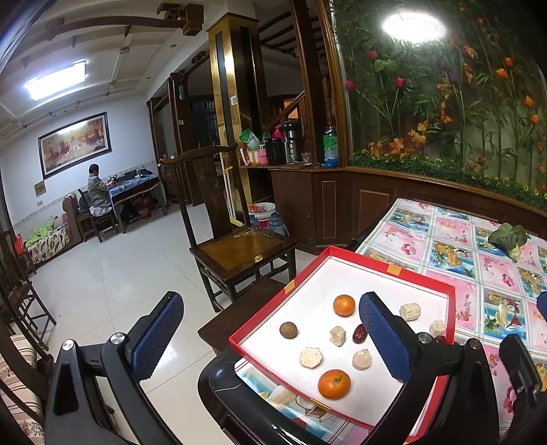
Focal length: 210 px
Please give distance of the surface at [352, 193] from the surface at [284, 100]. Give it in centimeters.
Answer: 394.9 centimeters or so.
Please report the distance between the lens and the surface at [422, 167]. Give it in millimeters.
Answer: Close to 1075 millimeters.
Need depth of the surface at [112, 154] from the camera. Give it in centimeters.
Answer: Close to 338.9 centimeters.
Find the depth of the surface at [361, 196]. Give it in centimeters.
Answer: The surface at [361, 196] sits about 141.5 centimeters away.
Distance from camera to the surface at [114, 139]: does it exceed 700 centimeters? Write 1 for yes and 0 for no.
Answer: 0
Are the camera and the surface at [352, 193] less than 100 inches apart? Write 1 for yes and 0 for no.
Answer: 1
